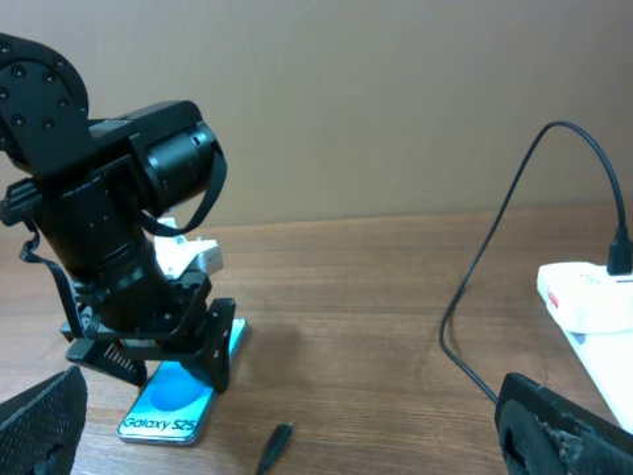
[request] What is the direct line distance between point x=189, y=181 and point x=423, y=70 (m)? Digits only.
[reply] 0.384
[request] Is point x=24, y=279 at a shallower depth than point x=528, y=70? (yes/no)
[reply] no
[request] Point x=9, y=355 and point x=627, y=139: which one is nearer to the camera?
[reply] point x=9, y=355
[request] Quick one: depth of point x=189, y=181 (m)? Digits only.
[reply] 0.276
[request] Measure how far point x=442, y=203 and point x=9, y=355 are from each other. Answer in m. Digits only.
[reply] 0.572
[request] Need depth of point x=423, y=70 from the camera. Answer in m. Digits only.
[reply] 0.542
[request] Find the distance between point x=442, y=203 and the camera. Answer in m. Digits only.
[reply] 0.617
